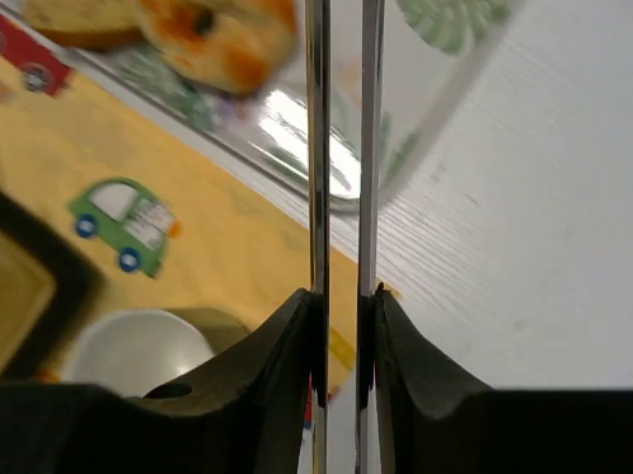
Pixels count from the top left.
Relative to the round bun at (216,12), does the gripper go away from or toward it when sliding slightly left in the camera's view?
Toward
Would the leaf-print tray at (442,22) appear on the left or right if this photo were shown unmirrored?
Right
